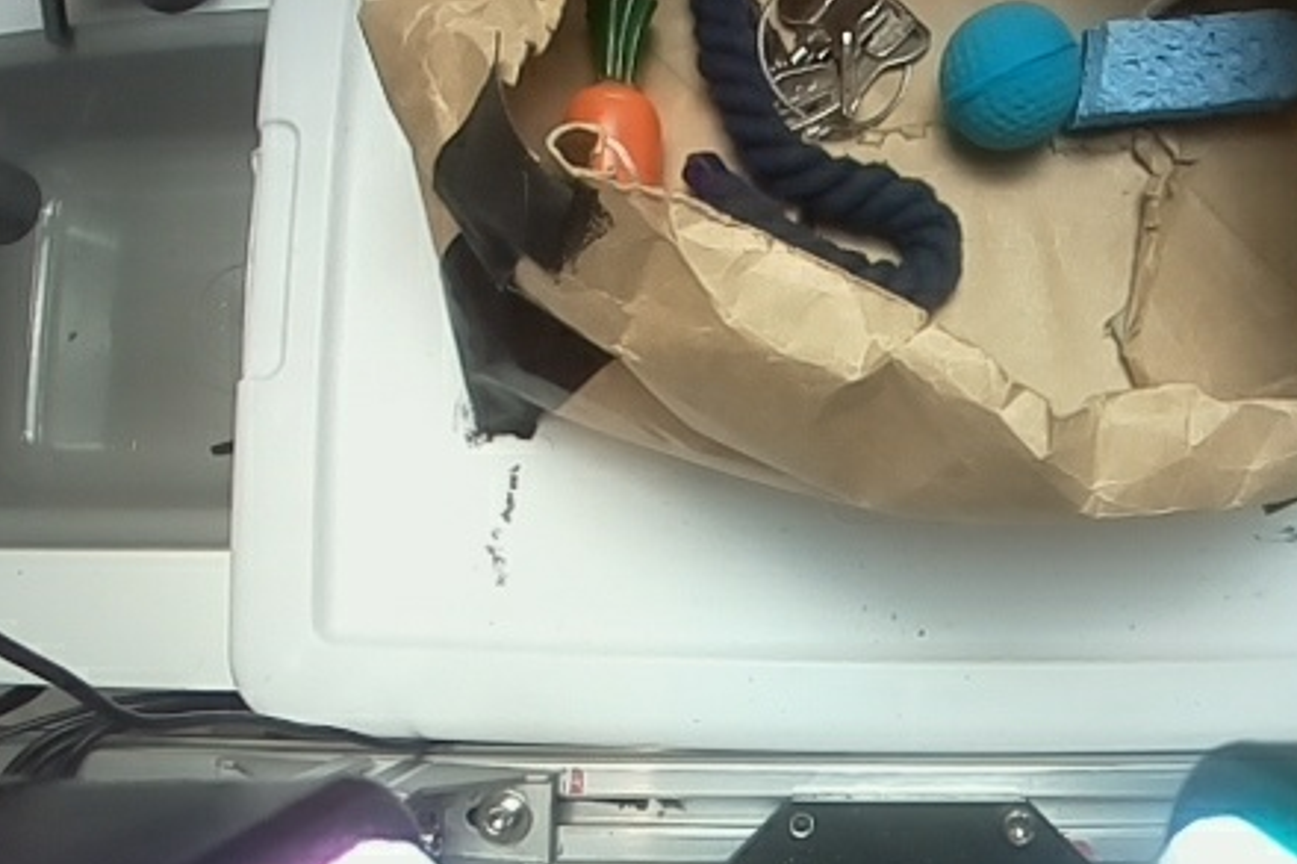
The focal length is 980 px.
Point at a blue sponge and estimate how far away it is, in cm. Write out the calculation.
Location: (1195, 66)
Opposite edges: (1188, 20), (1197, 117)
Span in the image = sqrt((1197 - 1188)^2 + (117 - 20)^2) = 97 px
Actual span ≈ 2.8 cm
Depth = focal length * actual span / span in the image = 980 * 2.8 / 97 = 28.3 cm
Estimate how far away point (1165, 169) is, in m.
0.291
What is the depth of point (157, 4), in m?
0.301
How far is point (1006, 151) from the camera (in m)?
0.294
